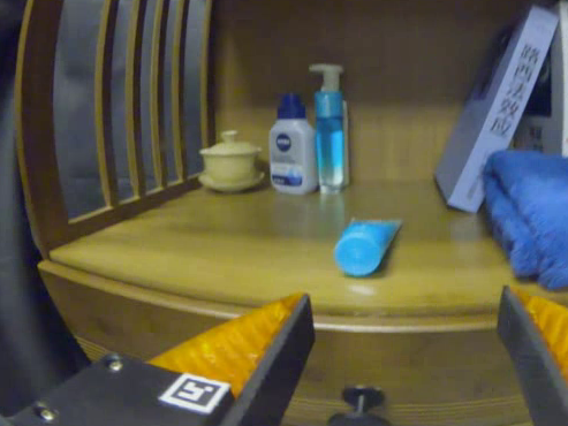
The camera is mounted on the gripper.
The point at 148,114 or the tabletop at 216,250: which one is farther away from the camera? The point at 148,114, it's more distant.
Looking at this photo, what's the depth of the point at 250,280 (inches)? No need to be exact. Maybe 10 inches.
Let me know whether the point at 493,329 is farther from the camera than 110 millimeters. yes
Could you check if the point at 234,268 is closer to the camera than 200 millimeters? no
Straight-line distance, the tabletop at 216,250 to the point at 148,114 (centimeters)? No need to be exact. It comes to 24 centimeters.
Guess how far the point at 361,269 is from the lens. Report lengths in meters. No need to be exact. The camera is 0.24 meters from the point at 361,269.
